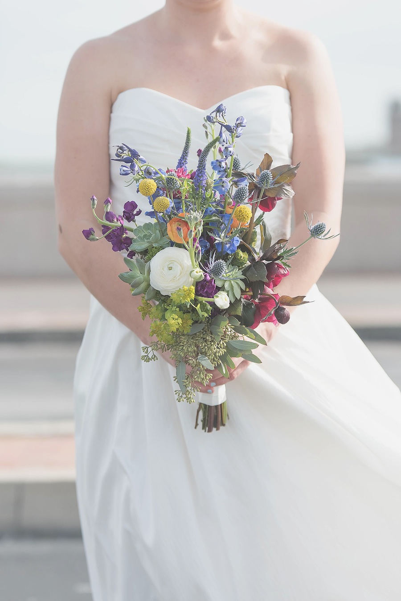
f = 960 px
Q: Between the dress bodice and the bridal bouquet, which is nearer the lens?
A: bridal bouquet
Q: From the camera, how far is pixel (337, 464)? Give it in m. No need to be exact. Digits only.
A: 1.5
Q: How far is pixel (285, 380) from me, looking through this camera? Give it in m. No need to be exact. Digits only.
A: 1.6
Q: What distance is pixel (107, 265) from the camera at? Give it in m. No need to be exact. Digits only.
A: 1.6
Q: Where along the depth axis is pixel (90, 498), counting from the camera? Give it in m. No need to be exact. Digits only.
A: 1.7
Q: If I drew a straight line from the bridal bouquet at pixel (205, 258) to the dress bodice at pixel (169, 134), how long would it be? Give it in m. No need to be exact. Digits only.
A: 0.3
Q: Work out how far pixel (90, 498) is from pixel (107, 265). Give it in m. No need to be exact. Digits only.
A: 0.4
